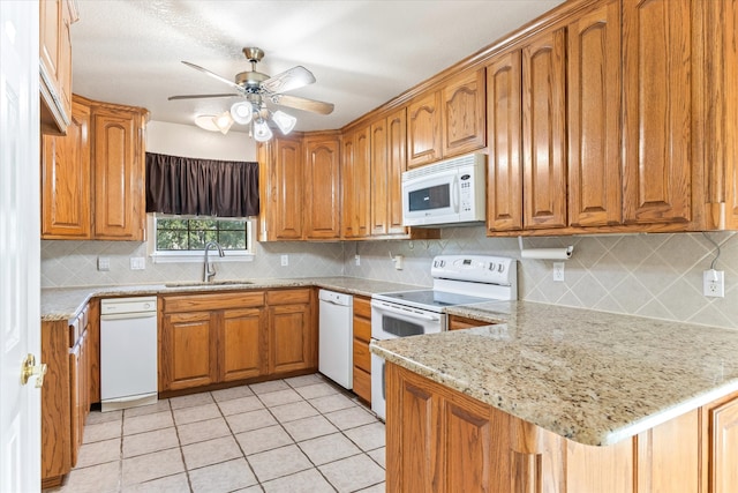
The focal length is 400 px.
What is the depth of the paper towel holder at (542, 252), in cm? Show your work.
Opposite edges: (517, 245), (572, 254)
True span ≈ 32.2 cm
Span in the image = √((572 − 517)² + (254 − 245)²) = 56 px
Depth = focal length × true span / span in the image = 400 × 32.2 / 56 = 230.0 cm
